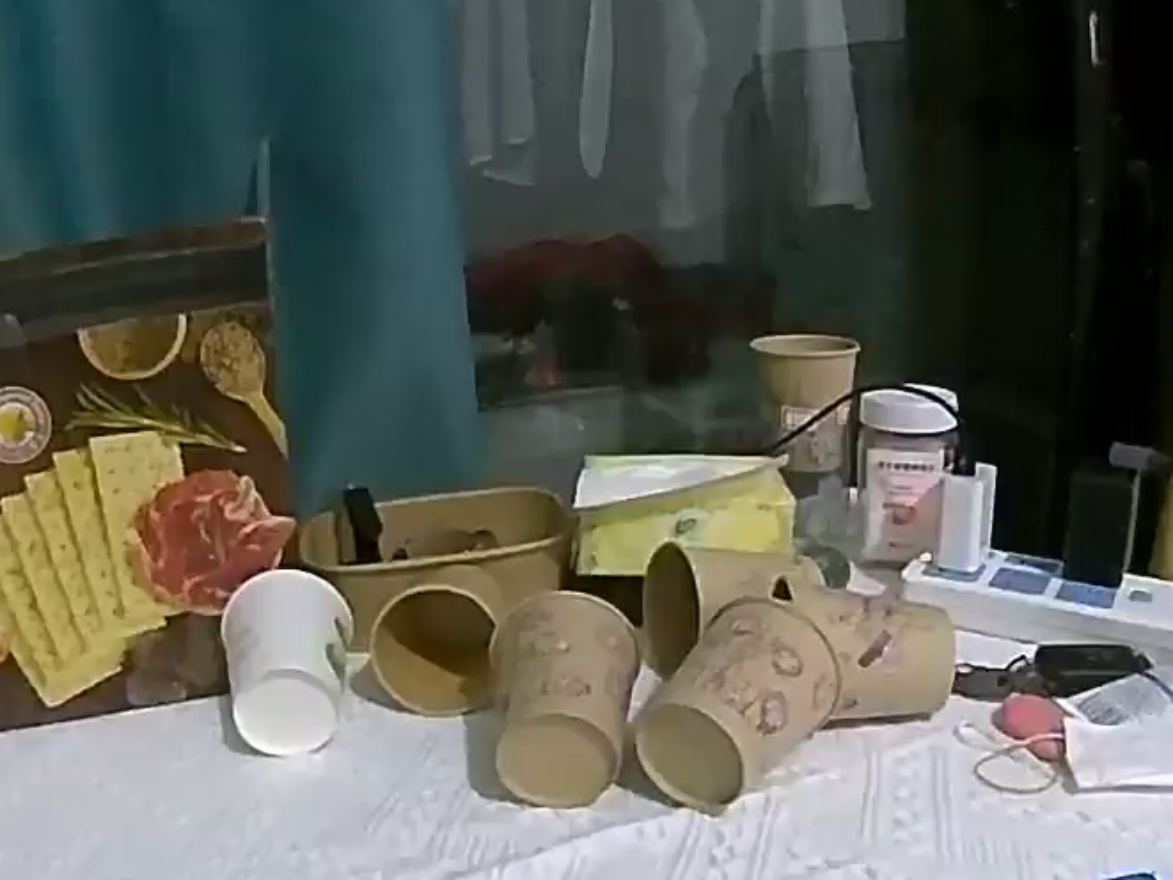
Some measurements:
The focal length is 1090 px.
<question>From the point of view of a person staring straight into this camera, is the white paper cup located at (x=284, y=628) toward their left or right? Answer in JSON.</question>
<answer>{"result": "right"}</answer>
<question>Suppose the right side of the image were blacked out. Would the white paper cup be hidden? Answer in JSON.</question>
<answer>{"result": "no"}</answer>
